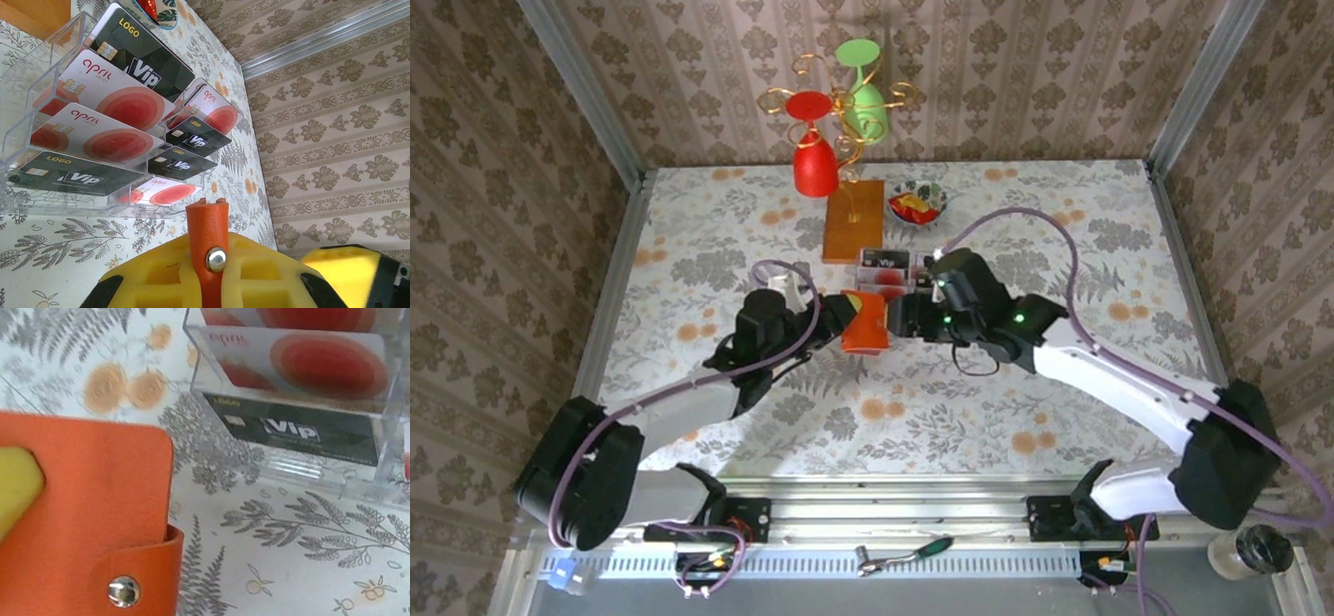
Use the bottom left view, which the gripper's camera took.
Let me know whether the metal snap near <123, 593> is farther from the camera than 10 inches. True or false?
false
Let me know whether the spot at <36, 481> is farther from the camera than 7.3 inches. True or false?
false
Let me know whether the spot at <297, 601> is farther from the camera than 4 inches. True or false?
true
